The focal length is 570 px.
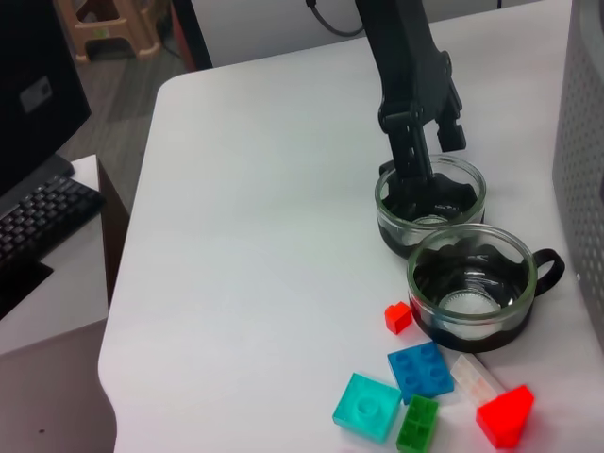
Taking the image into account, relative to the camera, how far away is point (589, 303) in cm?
34.9

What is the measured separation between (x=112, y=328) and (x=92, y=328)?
298 mm

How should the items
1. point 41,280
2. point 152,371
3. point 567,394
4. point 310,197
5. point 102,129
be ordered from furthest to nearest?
point 102,129 → point 41,280 → point 310,197 → point 152,371 → point 567,394

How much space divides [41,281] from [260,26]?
0.448 meters

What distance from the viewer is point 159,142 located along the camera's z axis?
0.589m

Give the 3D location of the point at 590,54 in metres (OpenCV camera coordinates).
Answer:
(0.139, -0.087, 0.284)

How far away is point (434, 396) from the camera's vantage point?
34.0 cm

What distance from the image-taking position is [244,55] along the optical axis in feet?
2.673

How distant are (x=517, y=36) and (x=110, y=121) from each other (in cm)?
182.4

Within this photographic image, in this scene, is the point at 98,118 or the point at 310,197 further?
the point at 98,118

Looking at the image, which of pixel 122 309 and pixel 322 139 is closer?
pixel 122 309

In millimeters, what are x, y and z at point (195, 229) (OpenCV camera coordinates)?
(-95, -1, 488)

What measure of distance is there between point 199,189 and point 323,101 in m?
0.161

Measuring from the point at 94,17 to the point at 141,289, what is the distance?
8.004ft

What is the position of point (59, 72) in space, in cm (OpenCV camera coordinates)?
(-34.2, -21.8, 79.6)

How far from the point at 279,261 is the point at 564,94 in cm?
22.8

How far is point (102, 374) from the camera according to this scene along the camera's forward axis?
1.319ft

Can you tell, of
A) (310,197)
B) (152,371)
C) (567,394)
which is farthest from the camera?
(310,197)

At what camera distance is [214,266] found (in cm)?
45.3

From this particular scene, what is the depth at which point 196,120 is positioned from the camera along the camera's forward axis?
604 millimetres

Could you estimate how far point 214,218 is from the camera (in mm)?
494

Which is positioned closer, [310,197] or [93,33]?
[310,197]

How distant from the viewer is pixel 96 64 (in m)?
2.485
